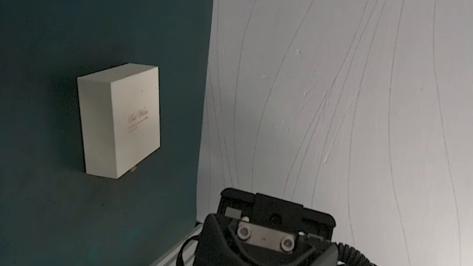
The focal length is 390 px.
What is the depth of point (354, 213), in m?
0.71
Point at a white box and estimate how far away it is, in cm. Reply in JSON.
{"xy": [118, 93], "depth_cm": 36.2}
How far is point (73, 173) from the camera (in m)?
0.37
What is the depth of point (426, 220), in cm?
68.9
